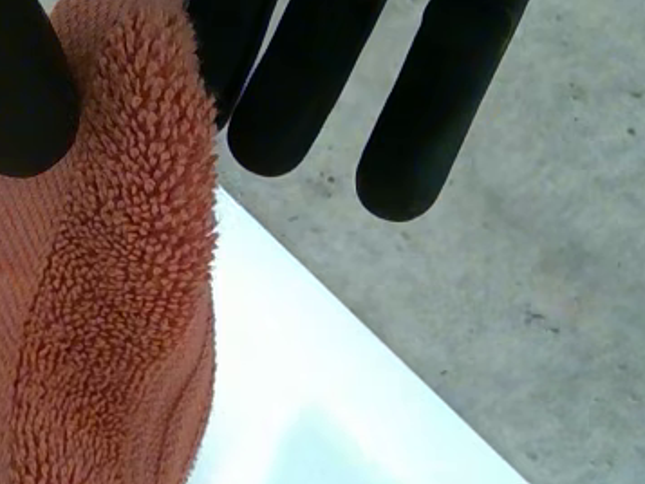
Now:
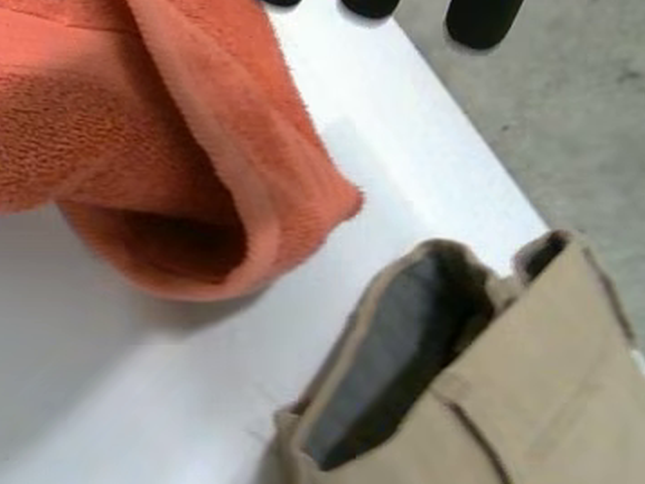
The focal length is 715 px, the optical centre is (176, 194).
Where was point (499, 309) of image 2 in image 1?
out of view
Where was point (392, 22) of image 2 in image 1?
[328, 293]
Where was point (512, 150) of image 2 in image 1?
[454, 392]
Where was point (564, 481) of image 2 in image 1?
out of view
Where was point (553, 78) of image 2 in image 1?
[473, 325]
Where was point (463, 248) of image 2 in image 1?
out of view
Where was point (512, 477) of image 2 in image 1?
out of view
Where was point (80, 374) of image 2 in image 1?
out of view
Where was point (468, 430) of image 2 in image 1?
out of view
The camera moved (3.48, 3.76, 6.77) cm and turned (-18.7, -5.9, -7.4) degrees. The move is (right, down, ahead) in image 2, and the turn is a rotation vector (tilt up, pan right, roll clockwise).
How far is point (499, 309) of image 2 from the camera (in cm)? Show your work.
In image 1: out of view, so can't triangulate
Depth by eye ≈ 26.1 cm
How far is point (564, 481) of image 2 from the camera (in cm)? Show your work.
In image 1: out of view, so can't triangulate
Depth by eye ≈ 21.8 cm
